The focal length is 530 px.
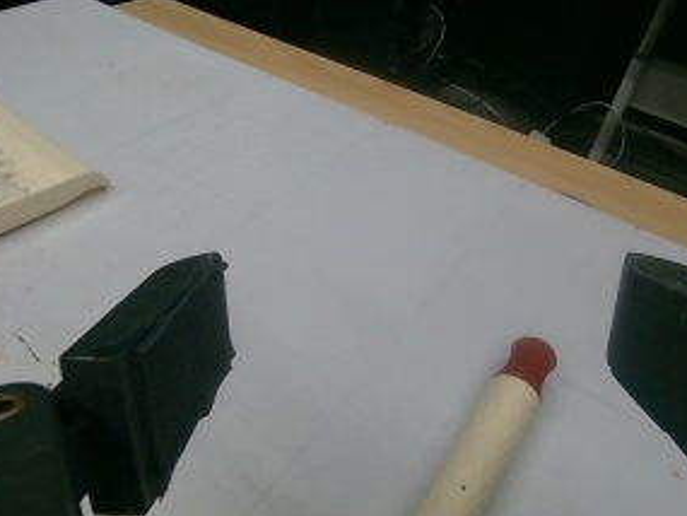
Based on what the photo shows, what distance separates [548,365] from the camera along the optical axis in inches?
8.93

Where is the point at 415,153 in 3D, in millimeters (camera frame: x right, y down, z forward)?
(54, -77, 385)

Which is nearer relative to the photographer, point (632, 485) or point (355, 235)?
point (632, 485)

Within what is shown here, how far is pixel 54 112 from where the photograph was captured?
39.7 centimetres

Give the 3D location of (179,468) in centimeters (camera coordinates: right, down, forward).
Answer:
(-6.4, 8.3, 20.8)

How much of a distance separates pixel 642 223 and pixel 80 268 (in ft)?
1.193

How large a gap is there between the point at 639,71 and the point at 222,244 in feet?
4.789

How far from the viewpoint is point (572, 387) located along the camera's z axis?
0.243 metres

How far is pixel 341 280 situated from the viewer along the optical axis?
0.942 feet

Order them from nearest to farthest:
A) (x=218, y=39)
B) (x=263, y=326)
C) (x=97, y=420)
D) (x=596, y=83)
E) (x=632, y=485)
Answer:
(x=97, y=420) < (x=632, y=485) < (x=263, y=326) < (x=218, y=39) < (x=596, y=83)

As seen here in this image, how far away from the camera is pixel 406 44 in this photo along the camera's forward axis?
1.745 m

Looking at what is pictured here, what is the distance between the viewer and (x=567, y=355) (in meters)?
0.256

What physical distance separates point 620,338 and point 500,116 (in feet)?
5.771

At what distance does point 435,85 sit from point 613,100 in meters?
0.620

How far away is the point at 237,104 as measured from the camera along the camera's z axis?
0.421 meters

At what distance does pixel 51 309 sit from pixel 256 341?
0.333 ft

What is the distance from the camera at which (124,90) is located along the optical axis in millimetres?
426

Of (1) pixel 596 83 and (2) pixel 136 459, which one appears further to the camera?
(1) pixel 596 83

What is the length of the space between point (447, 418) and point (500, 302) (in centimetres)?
8.0

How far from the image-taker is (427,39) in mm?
1795

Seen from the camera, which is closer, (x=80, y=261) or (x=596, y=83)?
(x=80, y=261)

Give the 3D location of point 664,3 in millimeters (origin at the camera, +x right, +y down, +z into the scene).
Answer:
(797, -633, 1254)

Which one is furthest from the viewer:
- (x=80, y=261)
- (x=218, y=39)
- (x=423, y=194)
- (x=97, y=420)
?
(x=218, y=39)
